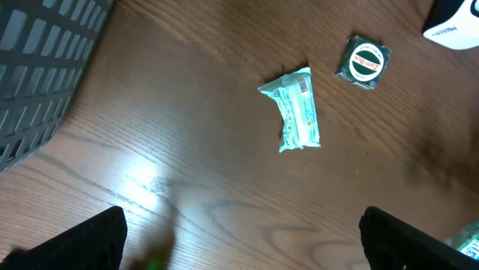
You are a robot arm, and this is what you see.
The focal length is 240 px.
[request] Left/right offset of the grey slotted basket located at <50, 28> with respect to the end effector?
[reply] Roughly 158 millimeters to the left for the grey slotted basket located at <50, 28>.
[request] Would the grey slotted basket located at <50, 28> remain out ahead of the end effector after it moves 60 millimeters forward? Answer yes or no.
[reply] Yes
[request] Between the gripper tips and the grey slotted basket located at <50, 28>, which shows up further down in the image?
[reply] The gripper tips are further down in the image.
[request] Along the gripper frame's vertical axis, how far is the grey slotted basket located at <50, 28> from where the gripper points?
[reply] The grey slotted basket located at <50, 28> is 64 millimeters up.
